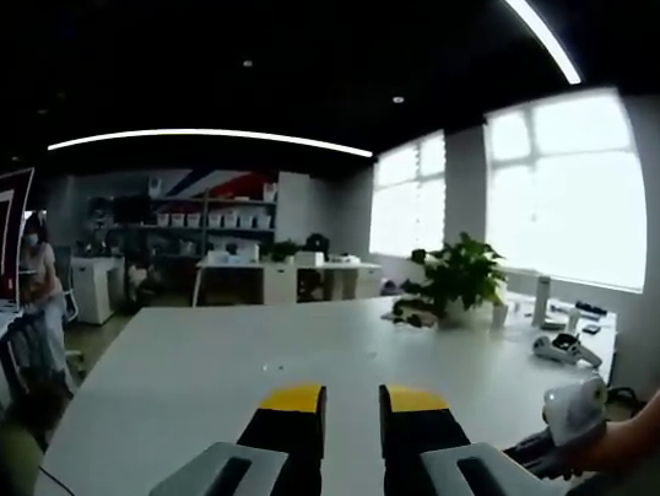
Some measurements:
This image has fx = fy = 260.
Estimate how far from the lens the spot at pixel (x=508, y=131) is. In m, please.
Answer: 2.297 m or so.
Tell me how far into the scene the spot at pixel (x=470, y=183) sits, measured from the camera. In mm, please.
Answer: It's about 2769 mm away.
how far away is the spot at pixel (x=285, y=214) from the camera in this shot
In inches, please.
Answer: Its depth is about 195.2 in.
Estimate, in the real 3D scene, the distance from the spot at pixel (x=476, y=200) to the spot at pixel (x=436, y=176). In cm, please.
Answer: It's about 89.7 cm.
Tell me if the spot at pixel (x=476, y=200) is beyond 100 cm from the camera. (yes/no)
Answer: Yes
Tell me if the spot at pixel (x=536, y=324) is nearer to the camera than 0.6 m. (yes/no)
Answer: No
